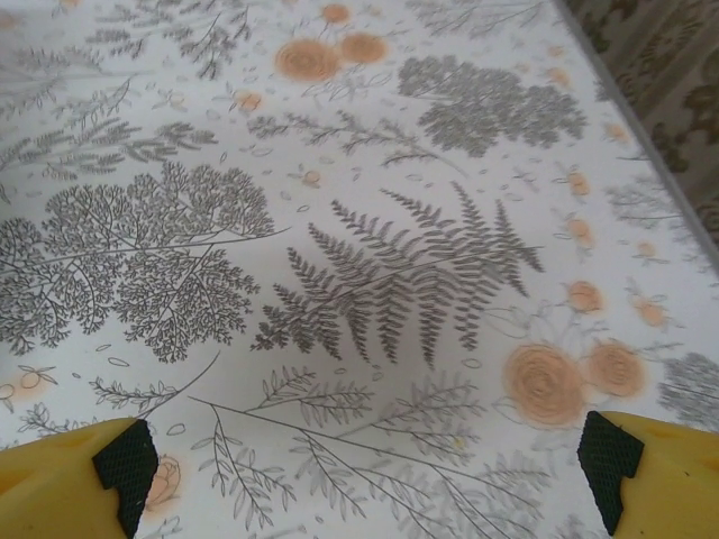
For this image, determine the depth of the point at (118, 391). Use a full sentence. The point at (118, 391) is at a depth of 7in.
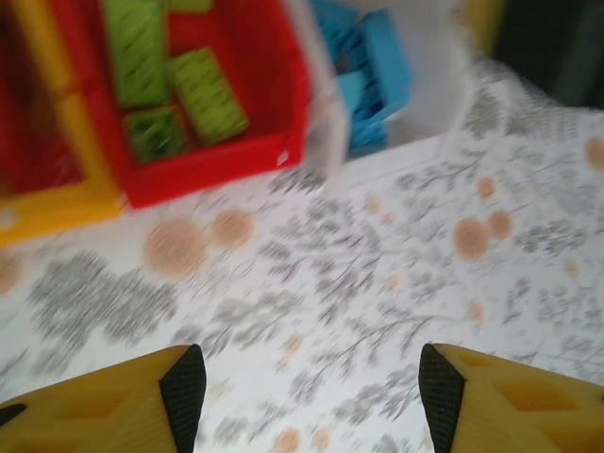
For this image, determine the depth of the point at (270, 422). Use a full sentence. The point at (270, 422) is at a depth of 10in.
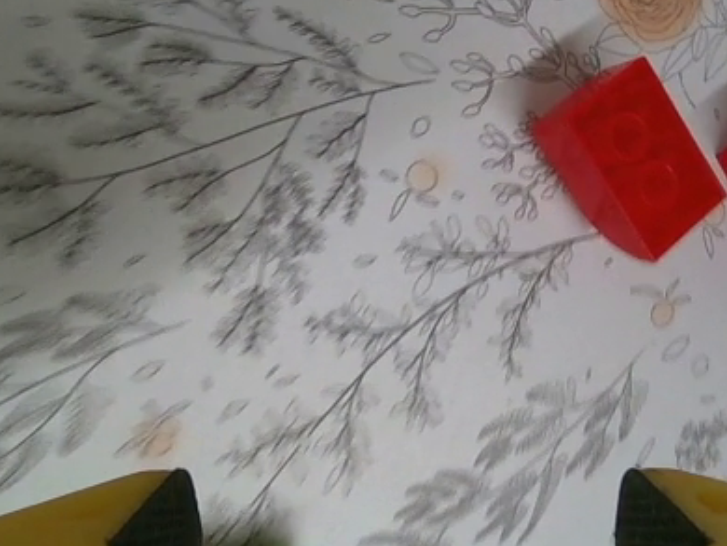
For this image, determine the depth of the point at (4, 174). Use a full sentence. The point at (4, 174) is at a depth of 7in.
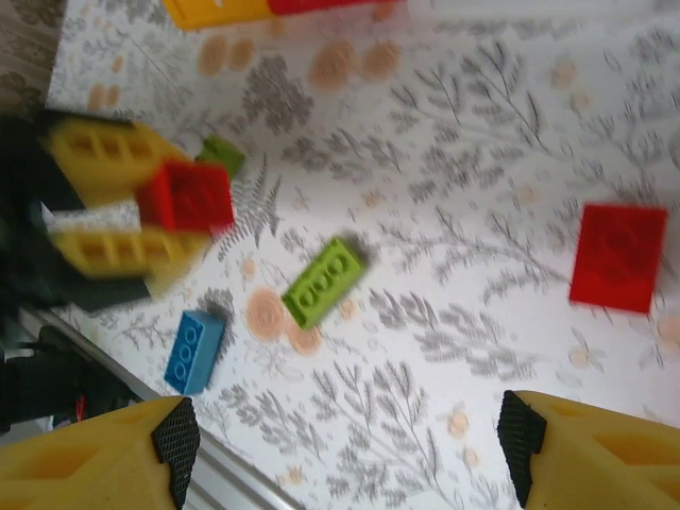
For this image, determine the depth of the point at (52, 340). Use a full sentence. The point at (52, 340) is at a depth of 19in.
